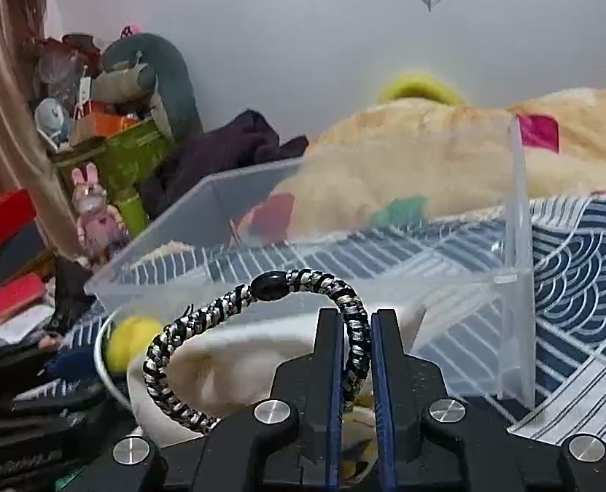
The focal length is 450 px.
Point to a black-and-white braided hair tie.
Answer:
(218, 315)

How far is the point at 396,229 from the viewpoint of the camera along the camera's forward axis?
1.120 ft

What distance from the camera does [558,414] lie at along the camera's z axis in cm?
16.1

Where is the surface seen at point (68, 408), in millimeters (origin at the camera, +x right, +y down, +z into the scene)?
(-93, 64, 152)

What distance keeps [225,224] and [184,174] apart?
1.601ft

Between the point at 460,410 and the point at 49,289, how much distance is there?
3.475 ft

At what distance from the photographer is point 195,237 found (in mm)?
359

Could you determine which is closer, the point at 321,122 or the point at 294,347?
the point at 294,347

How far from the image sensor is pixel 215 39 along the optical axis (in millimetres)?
1655

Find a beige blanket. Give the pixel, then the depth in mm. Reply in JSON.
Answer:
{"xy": [473, 148], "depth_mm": 279}

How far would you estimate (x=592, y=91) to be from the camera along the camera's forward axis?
0.683 metres

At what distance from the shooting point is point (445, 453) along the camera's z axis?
0.247 feet

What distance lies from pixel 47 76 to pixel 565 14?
2.157 metres

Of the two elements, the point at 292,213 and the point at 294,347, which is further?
the point at 292,213

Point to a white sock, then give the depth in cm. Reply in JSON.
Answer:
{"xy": [247, 352], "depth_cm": 13.2}

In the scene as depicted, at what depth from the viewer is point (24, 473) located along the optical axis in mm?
122

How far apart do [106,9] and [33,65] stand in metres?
0.450

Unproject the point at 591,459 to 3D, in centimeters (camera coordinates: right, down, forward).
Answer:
(4.9, 3.9, 6.1)

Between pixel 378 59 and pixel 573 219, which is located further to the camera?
pixel 378 59

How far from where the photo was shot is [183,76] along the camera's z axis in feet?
5.551
